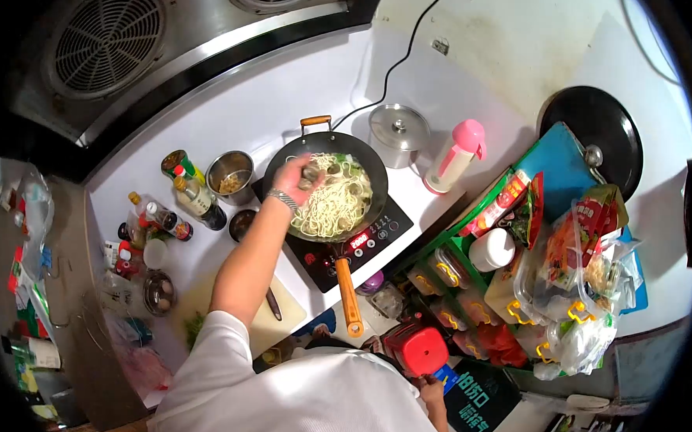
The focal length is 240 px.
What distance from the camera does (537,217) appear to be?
0.469 metres

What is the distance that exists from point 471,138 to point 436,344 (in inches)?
38.29

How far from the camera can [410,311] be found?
1.233 meters

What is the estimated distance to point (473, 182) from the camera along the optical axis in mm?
767

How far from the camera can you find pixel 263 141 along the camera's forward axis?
88.1cm

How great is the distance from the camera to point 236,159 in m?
0.712

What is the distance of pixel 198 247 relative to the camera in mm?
697

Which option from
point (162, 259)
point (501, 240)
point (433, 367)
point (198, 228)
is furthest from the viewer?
point (433, 367)

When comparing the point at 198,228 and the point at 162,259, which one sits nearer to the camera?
the point at 162,259

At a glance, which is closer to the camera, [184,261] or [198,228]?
[184,261]

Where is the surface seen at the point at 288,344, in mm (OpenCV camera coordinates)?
(-317, 719, 1173)

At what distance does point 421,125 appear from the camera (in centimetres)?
80.1

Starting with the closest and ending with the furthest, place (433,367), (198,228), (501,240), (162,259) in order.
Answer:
(501,240) < (162,259) < (198,228) < (433,367)

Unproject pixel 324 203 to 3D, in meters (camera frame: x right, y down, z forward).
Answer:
(-0.059, -0.034, 0.656)

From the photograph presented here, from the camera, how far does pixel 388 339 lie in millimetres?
1256

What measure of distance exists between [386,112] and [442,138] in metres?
0.219

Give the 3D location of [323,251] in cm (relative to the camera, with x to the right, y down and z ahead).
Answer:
(-6.2, 9.7, 64.9)

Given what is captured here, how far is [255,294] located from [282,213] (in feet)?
0.516

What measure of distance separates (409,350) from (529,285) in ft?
2.464

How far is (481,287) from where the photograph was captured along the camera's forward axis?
0.637 metres

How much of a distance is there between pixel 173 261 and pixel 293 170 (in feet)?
1.840

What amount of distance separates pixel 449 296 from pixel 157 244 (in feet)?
3.562
